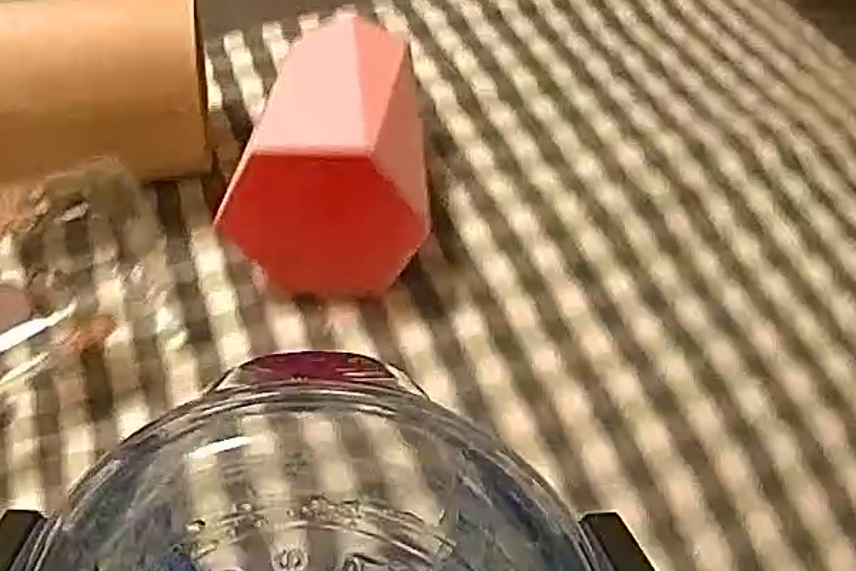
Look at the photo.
Prompt: Find the distance between the faceted pink cup and the camera.
Response: 0.258 m.

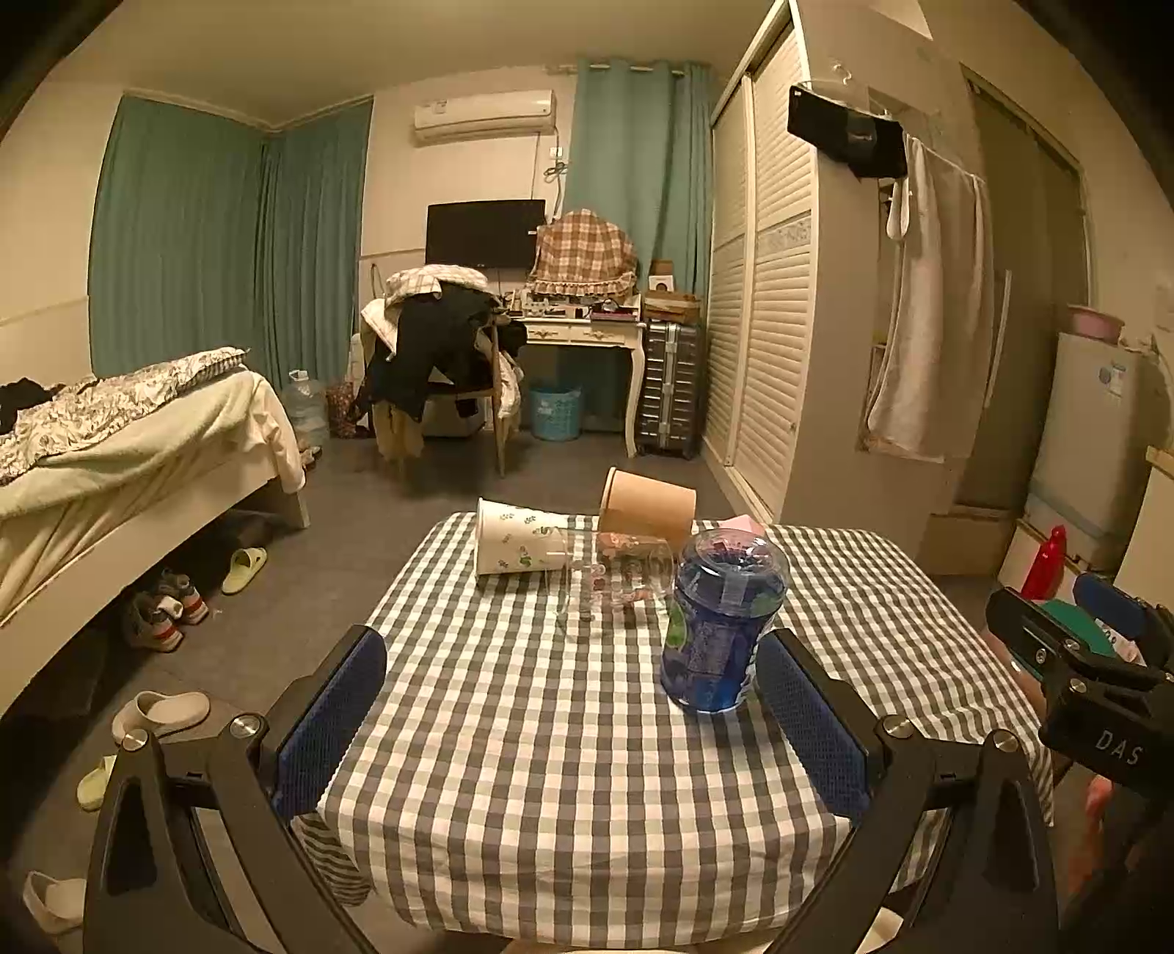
Prompt: Find the distance between the blue plastic bottle-cup and the camera.
Response: 0.236 m.

